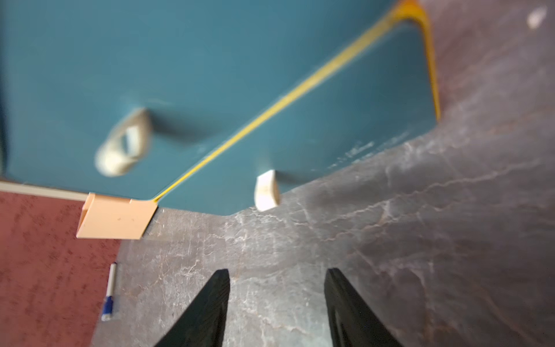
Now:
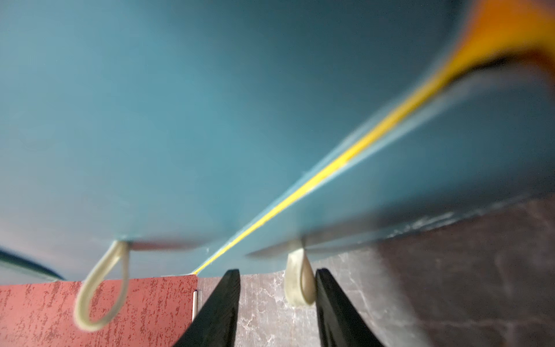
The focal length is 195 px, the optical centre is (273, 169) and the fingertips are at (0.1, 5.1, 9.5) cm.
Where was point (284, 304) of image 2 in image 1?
[234, 240]
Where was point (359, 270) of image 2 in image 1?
[305, 195]
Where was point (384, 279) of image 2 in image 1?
[322, 196]
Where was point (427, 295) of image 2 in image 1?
[348, 198]
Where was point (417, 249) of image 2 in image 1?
[346, 172]
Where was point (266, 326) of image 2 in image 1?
[212, 264]
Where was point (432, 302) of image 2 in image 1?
[350, 202]
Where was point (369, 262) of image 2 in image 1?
[313, 188]
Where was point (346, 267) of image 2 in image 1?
[295, 196]
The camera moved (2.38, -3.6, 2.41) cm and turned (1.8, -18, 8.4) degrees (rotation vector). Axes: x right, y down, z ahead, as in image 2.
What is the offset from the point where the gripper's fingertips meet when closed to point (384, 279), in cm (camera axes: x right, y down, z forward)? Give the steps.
In image 1: (322, 196)
Lens distortion: small
With the camera's turn undone = (322, 196) rotated by (-1.8, 18, -8.4) degrees = (400, 193)
Shift in y = 193 − 279 = -86 px
Pixels from centre = 193 − 169 = 24 px
Depth = (focal length × move down − pixels from centre × move ahead) ÷ shift = (195 × (-3.6) − 24 × 2.41) ÷ (-86) = (-702 − 57.84) ÷ (-86) = -759.84 ÷ (-86) = 8.8 cm
Right of the camera ≈ 5.0 cm
Down from the camera ≈ 4.7 cm
Offset = (right, down, depth) − fingertips = (5.0, 4.7, 8.8) − (0.1, 5.1, 9.5) = (4.9, -0.4, -0.7) cm
Between the fingers? maybe
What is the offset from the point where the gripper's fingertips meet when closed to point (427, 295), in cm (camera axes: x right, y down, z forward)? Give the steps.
In image 1: (348, 198)
Lens distortion: small
With the camera's turn undone = (348, 198) rotated by (-1.8, 18, -8.4) degrees = (437, 192)
Shift in y = 192 − 295 = -103 px
Pixels from centre = 192 − 169 = 23 px
Depth = (focal length × move down − pixels from centre × move ahead) ÷ shift = (195 × (-3.6) − 23 × 2.41) ÷ (-103) = (-702 − 55.43) ÷ (-103) = -757.43 ÷ (-103) = 7.4 cm
Right of the camera ≈ 5.8 cm
Down from the camera ≈ 4.4 cm
Offset = (right, down, depth) − fingertips = (5.8, 4.4, 7.4) − (0.1, 5.1, 9.5) = (5.7, -0.7, -2.1) cm
Between the fingers? no
